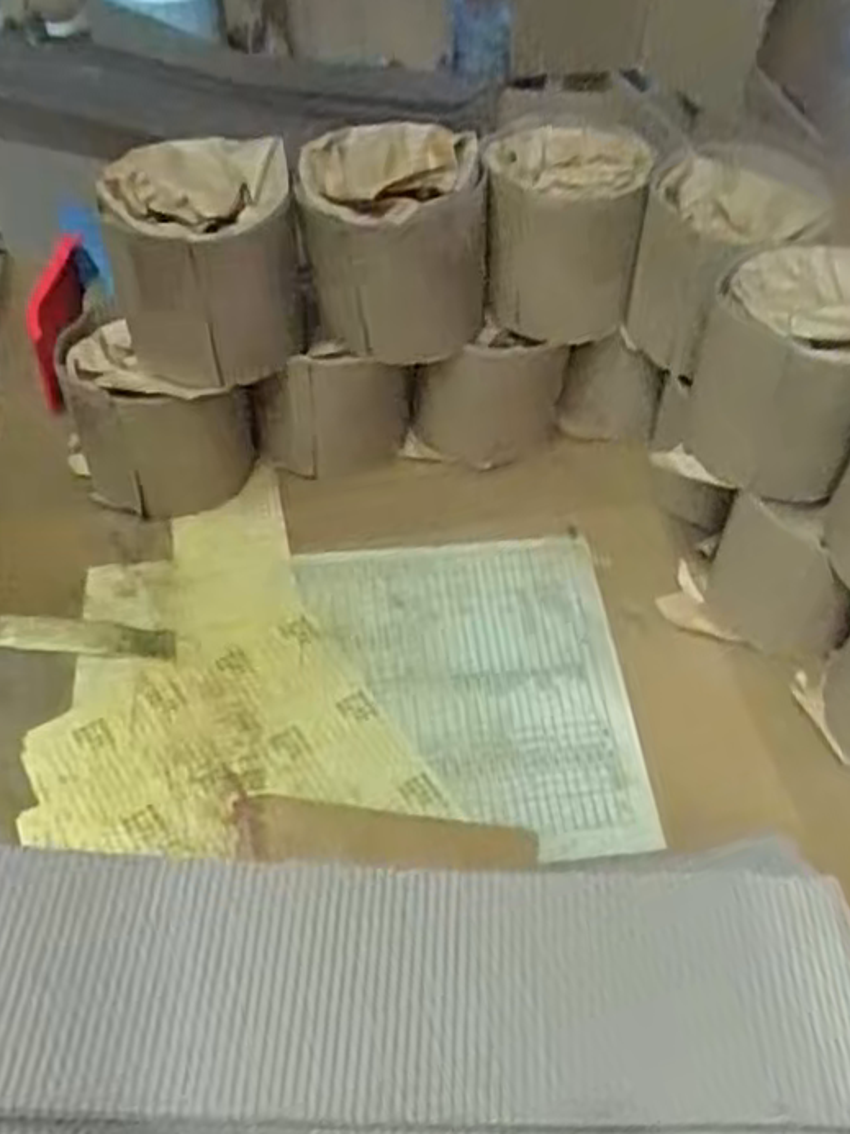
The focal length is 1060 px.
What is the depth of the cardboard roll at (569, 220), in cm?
62.1
